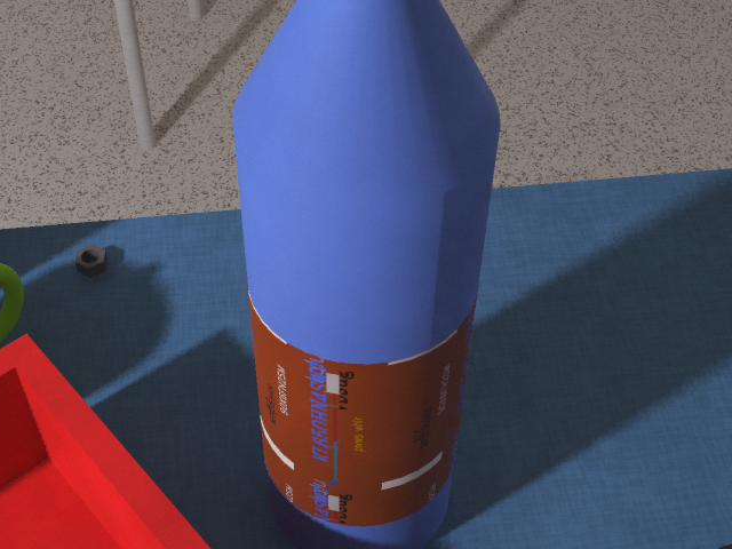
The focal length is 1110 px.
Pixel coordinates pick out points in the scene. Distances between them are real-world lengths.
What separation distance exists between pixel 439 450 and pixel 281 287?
0.123 m

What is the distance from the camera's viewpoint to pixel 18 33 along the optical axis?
2.139 meters

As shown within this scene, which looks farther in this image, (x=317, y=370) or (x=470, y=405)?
(x=470, y=405)

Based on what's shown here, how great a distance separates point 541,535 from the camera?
523 millimetres

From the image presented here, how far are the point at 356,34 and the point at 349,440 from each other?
174 millimetres

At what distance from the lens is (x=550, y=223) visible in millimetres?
661

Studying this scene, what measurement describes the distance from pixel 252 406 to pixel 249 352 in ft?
0.115

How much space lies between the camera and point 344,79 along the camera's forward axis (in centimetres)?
32.4

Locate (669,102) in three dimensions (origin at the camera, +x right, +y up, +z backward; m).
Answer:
(0.549, 0.311, -2.027)

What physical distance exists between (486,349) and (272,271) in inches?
9.58

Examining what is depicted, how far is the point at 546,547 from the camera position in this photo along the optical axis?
20.45 inches

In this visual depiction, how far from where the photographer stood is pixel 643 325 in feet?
2.001

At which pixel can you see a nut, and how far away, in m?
(89, 255), 0.633 m

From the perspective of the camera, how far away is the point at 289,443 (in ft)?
1.480

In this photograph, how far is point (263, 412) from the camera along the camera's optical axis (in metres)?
0.462

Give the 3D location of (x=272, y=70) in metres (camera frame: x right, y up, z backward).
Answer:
(-0.029, 0.063, -0.341)
